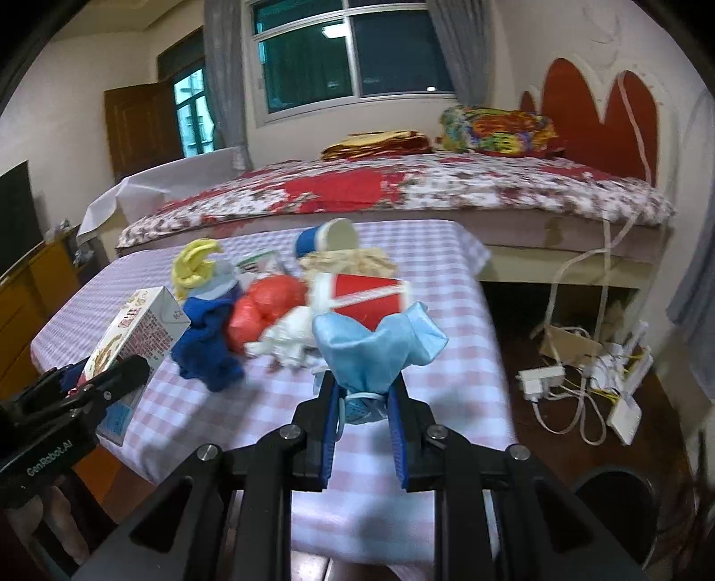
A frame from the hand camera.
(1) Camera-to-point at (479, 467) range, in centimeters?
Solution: 6.5
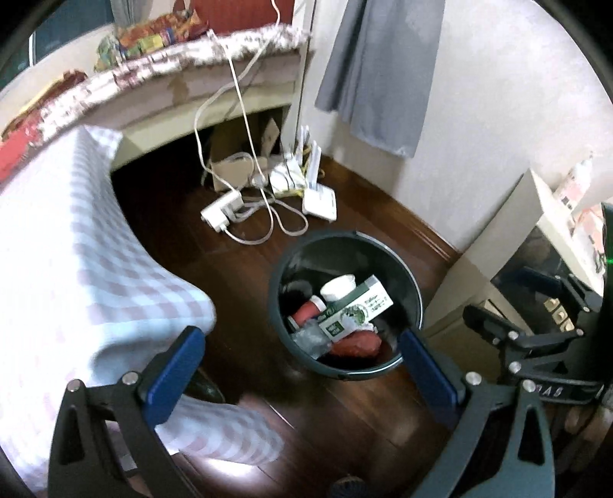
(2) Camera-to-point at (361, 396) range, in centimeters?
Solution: 46.4
